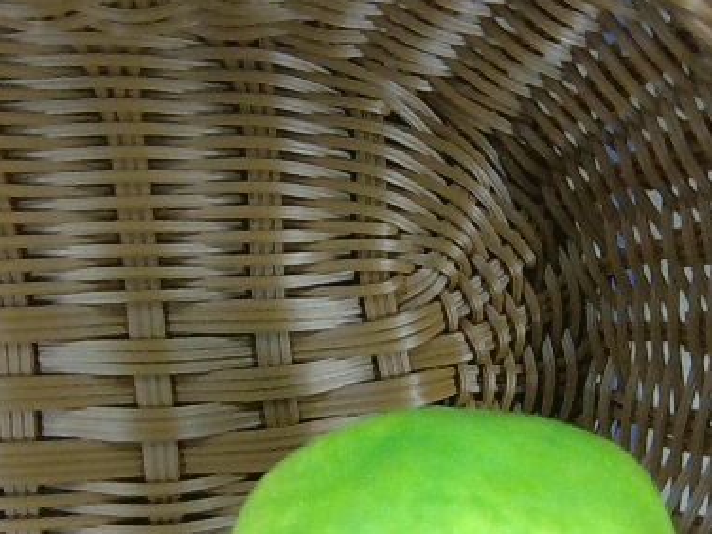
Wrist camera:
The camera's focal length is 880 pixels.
For this image, determine the depth of the spot at 105,296. -> 21.0 centimetres
Given the spot at 586,381 and the spot at 661,89, return the one farther from the camera. -> the spot at 586,381
What distance separates the spot at 105,296 from the spot at 328,144? -> 6.6 centimetres
Can you measure the spot at 586,381 to the spot at 551,379? -> 1.1 centimetres
What is the depth value of the spot at 328,144? -> 22.4 centimetres
